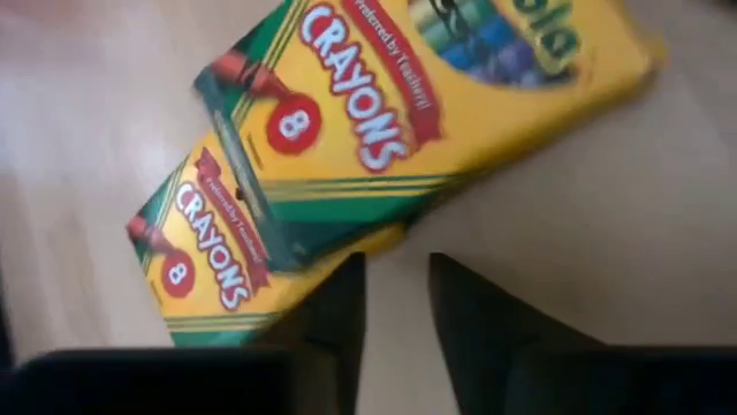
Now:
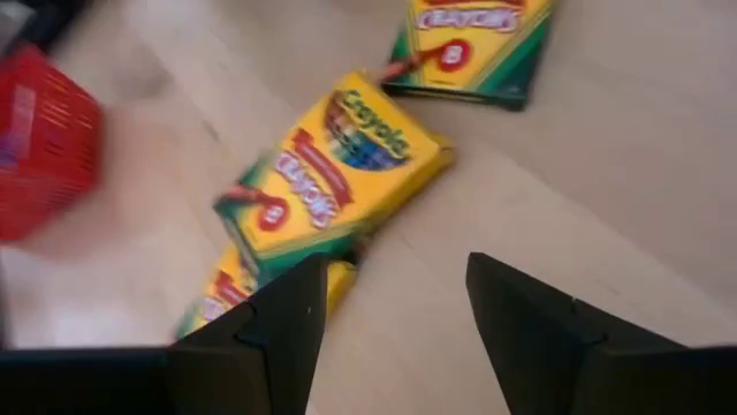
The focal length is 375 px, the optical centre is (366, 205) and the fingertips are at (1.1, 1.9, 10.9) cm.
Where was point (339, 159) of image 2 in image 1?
[427, 43]
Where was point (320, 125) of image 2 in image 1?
out of view
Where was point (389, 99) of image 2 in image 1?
out of view
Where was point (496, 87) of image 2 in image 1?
out of view
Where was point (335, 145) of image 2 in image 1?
[423, 11]
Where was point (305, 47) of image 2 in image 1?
out of view
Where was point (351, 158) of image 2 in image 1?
[452, 46]
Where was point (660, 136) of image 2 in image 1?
out of view
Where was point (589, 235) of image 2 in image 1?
out of view
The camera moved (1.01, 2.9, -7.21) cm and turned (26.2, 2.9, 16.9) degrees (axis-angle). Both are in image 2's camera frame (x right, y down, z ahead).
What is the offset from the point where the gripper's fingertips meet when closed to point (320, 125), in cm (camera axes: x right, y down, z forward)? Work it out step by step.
In image 1: out of view, so can't triangulate
Depth ≈ 19.0 cm
Right of the camera = (x − centre x) × depth / focal length = (320 − 366) × 19.0 / 375 = -2.3 cm
Down from the camera = (y − centre y) × depth / focal length = (125 − 205) × 19.0 / 375 = -4.1 cm
From the fingertips = (right, down, depth) − fingertips = (-2.3, -4.1, 19.0) − (1.1, 1.9, 10.9) = (-3.4, -6.0, 8.1) cm
Between the fingers? no
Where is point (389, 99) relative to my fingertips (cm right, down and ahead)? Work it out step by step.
In image 1: out of view, so can't triangulate
Depth ≈ 18.0 cm
Right of the camera = (x − centre x) × depth / focal length = (389 − 366) × 18.0 / 375 = 1.1 cm
Down from the camera = (y − centre y) × depth / focal length = (99 − 205) × 18.0 / 375 = -5.1 cm
From the fingertips = (right, down, depth) − fingertips = (1.1, -5.1, 18.0) − (1.1, 1.9, 10.9) = (0.0, -7.0, 7.1) cm
Between the fingers? no
